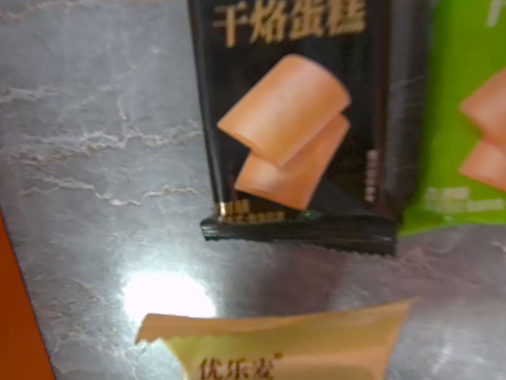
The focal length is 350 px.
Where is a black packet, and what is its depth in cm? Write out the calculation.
Position in the image: (294, 97)
Endpoints: (199, 88), (387, 85)
Size in the image = √((387 - 199)² + (88 - 85)²) = 188 px
Physical size ≈ 4.2 cm
Depth = focal length · physical size / size in the image = 350 · 4.2 / 188 = 7.8 cm
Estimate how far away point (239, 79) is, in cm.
7.7
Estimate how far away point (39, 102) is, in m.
0.095
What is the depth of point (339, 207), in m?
0.089
